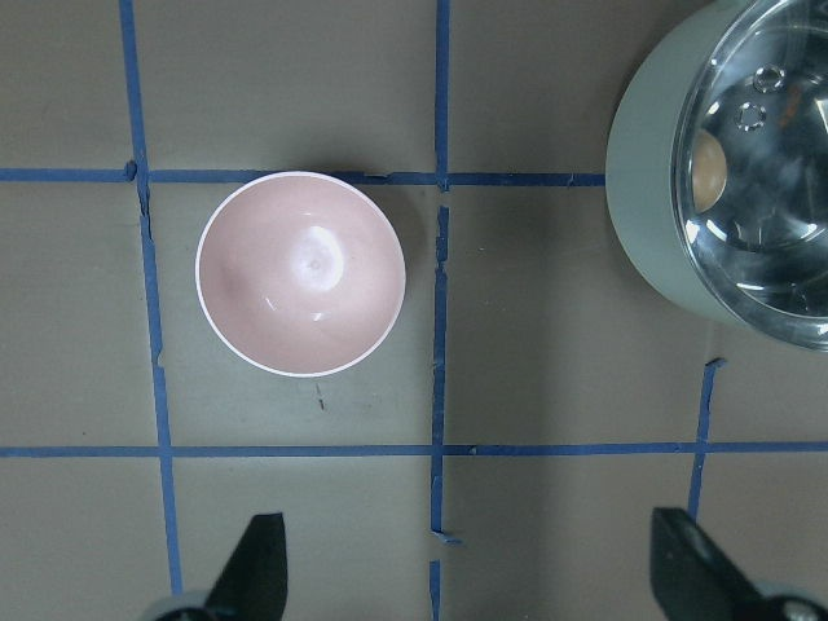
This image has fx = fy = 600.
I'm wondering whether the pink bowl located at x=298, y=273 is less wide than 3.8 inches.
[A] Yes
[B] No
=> B
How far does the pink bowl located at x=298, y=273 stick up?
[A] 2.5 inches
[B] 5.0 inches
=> A
